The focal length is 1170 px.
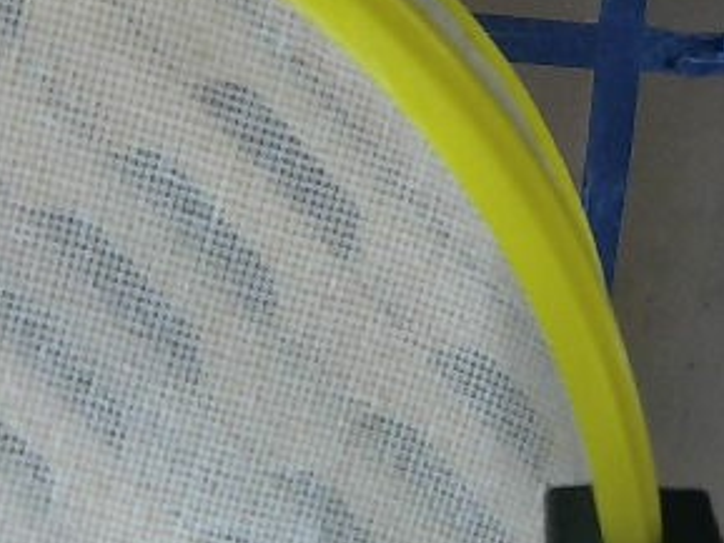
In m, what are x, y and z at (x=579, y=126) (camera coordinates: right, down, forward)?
(0.047, -0.032, 0.251)

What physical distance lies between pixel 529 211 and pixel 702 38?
5.36 inches

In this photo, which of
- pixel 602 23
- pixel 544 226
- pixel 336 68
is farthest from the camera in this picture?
pixel 602 23

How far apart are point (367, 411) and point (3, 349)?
2.07 inches

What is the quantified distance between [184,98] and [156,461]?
0.175 feet

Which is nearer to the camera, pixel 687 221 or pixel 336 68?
pixel 336 68

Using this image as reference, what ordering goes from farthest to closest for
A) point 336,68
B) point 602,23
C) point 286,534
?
1. point 602,23
2. point 286,534
3. point 336,68

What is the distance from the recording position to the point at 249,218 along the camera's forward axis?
16.2 cm

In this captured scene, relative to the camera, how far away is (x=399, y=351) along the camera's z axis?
16.3cm

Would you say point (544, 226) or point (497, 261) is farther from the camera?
point (497, 261)

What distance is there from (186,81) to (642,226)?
0.131m

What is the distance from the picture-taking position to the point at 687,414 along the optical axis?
268mm

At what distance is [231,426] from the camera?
17.2 centimetres

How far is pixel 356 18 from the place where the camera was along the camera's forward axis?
0.395 feet

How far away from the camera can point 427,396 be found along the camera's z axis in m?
0.163

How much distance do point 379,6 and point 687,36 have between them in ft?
0.468

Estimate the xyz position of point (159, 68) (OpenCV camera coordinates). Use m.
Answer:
(-0.027, -0.027, 0.158)

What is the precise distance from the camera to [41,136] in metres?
0.164

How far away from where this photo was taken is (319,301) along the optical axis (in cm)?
16.4

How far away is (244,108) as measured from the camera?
0.157 metres

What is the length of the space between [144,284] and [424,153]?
4.5 cm

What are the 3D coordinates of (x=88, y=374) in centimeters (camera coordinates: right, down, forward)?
(-3.8, 1.4, 17.5)

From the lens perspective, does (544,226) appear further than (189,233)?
No
